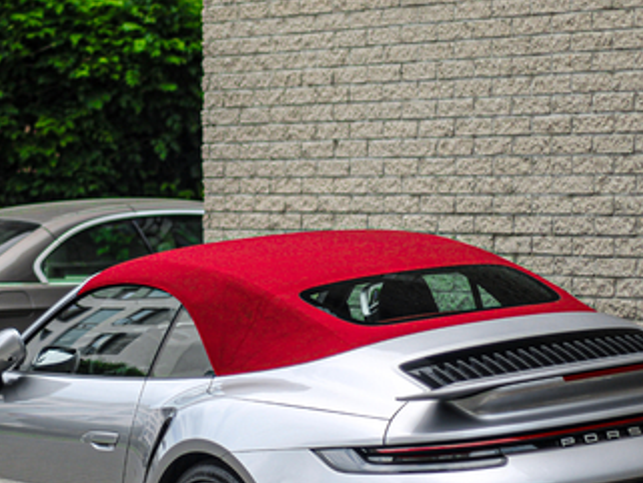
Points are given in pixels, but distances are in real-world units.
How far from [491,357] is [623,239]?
3489mm

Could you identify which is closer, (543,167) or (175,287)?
(175,287)

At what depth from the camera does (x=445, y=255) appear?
249 inches

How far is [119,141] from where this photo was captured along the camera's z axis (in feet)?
54.8

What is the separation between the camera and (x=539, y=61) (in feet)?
30.0

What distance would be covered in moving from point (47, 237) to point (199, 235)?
53.7 inches

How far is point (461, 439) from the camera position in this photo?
4998 mm

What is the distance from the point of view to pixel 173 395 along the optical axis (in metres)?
5.79

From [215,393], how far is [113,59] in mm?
10898

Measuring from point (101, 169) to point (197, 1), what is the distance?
1906mm

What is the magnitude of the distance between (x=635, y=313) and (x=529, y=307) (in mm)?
2805

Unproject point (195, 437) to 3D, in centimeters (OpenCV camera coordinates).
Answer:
(-41, 64, 551)

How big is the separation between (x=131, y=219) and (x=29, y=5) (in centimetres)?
544

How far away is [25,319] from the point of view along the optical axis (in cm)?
1070

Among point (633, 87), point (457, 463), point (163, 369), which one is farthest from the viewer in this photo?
point (633, 87)

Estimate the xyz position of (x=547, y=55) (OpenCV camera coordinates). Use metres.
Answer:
(1.19, -0.98, 9.09)

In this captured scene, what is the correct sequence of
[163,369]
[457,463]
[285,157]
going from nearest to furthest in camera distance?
[457,463], [163,369], [285,157]

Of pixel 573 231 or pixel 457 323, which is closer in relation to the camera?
pixel 457 323

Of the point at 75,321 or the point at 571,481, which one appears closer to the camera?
the point at 571,481

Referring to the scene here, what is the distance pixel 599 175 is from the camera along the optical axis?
8823 millimetres

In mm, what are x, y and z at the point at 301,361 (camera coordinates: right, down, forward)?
(-65, 389, 5509)

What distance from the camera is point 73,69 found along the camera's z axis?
53.6 feet

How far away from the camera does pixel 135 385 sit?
236 inches
